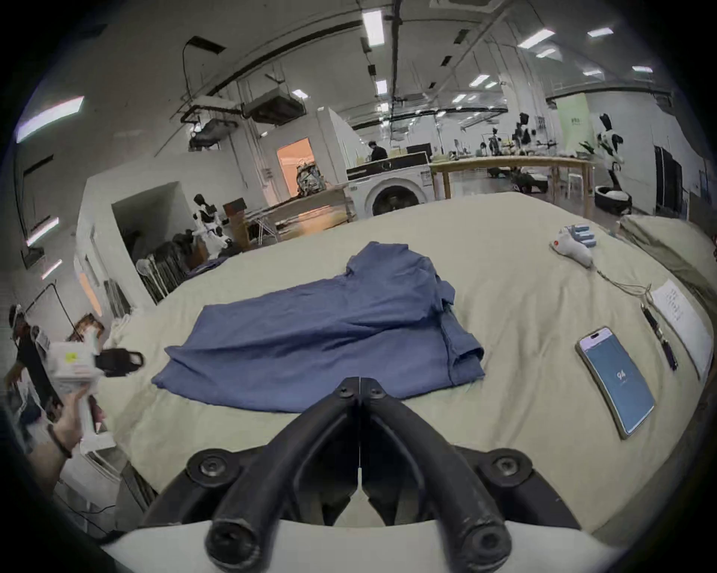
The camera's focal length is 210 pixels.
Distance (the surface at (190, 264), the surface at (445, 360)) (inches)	218.8
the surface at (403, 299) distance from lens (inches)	14.1
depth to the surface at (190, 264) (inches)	156.6
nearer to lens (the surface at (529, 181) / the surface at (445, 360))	surface at (445, 360)
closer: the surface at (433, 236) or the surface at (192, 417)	surface at (192, 417)
